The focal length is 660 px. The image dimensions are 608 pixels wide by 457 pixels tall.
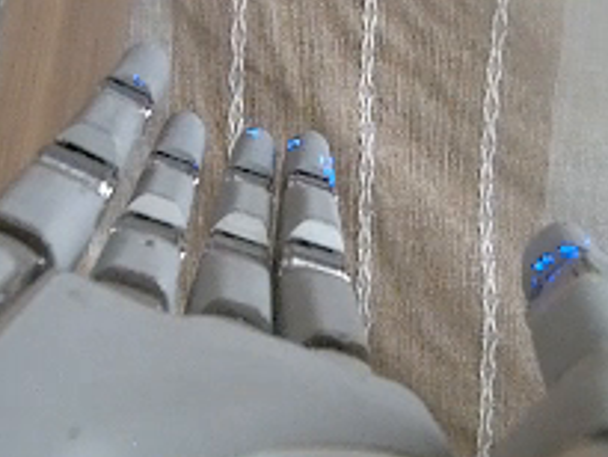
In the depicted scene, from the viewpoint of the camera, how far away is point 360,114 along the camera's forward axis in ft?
1.71

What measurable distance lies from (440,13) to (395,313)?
0.23 metres

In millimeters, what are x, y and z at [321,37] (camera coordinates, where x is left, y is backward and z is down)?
(-13, -508, -140)

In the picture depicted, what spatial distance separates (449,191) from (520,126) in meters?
0.07

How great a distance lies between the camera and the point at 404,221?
1.766 feet

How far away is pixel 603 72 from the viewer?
0.53 metres

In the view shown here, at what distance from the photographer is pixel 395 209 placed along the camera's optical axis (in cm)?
53.6

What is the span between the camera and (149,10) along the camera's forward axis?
493 mm

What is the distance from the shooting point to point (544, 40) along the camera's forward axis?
521mm

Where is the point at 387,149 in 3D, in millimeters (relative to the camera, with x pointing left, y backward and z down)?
(-66, -528, -60)

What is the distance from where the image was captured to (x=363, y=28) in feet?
1.68

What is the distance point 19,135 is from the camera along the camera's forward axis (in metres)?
0.30

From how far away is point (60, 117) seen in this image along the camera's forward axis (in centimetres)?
36.1

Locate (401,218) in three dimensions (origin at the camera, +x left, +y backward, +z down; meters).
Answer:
(-0.078, -0.538, -0.010)

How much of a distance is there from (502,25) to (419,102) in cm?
8.6
